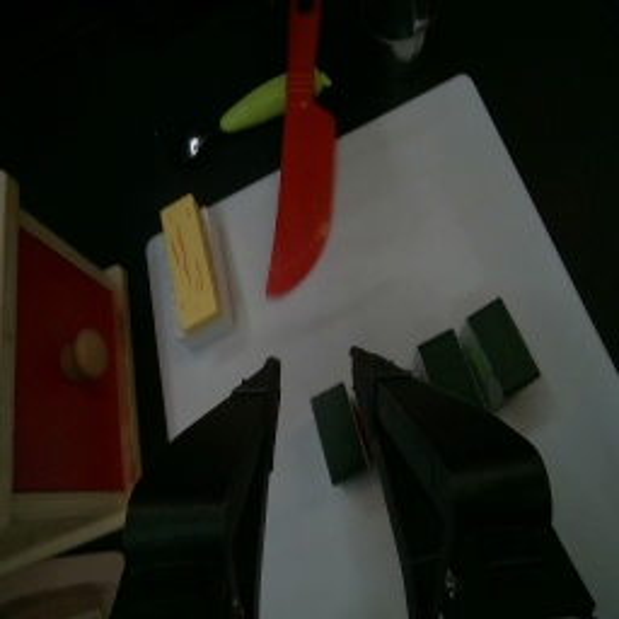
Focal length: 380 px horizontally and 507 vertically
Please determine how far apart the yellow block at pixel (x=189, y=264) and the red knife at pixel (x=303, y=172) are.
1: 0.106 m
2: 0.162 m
1: 0.106 m
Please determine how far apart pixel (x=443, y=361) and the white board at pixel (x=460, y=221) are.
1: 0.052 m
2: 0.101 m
2: 0.101 m
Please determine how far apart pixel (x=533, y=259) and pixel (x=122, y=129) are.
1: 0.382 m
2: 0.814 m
1: 0.382 m
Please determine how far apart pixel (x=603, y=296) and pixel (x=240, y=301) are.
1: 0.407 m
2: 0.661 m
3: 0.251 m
3: 0.251 m
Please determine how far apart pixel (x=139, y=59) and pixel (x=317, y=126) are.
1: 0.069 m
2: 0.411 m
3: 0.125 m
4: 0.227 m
4: 0.227 m
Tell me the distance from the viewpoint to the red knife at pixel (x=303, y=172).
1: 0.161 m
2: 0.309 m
2: 0.309 m
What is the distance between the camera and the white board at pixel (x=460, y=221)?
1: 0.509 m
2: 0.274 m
2: 0.274 m
